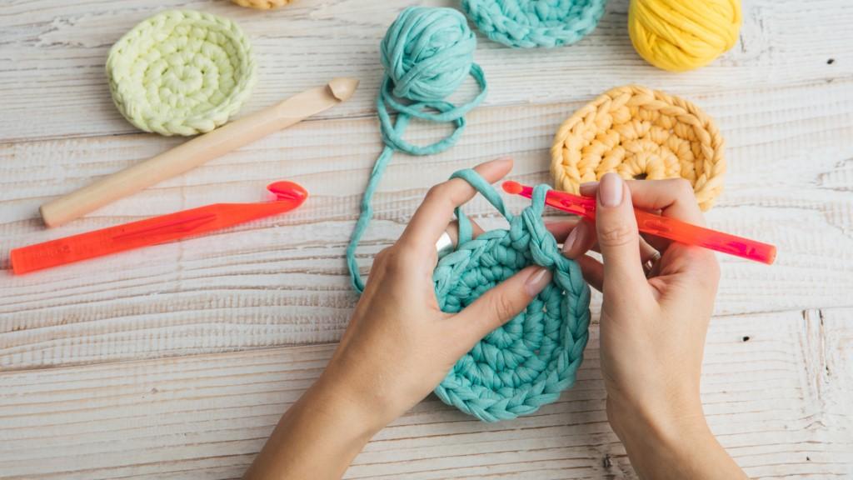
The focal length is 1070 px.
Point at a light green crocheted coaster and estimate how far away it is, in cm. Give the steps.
Pixel: (182, 72)
Edge pixels: (110, 83), (253, 60)
Span in pixels = √((253 − 110)² + (83 − 60)²) = 145 px
Actual span ≈ 8.3 cm
Distance = focal length × actual span / span in pixels = 1070 × 8.3 / 145 = 61.2 cm
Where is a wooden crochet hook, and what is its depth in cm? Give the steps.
Pixel: (198, 152)
Edge pixels: (42, 216), (356, 82)
Span in pixels = √((356 − 42)² + (216 − 82)²) = 341 px
Actual span ≈ 19.0 cm
Distance = focal length × actual span / span in pixels = 1070 × 19.0 / 341 = 59.6 cm
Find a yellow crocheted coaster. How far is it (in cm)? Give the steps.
Pixel: (640, 142)
Edge pixels: (555, 137), (721, 147)
Span in pixels = √((721 − 555)² + (147 − 137)²) = 166 px
Actual span ≈ 9.3 cm
Distance = focal length × actual span / span in pixels = 1070 × 9.3 / 166 = 59.9 cm
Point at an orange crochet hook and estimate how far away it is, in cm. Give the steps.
Pixel: (153, 231)
Edge pixels: (12, 264), (307, 195)
Span in pixels = √((307 − 12)² + (264 − 195)²) = 303 px
Actual span ≈ 16.6 cm
Distance = focal length × actual span / span in pixels = 1070 × 16.6 / 303 = 58.6 cm
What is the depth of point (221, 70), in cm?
62.0
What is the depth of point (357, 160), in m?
0.60
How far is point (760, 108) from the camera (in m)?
0.61
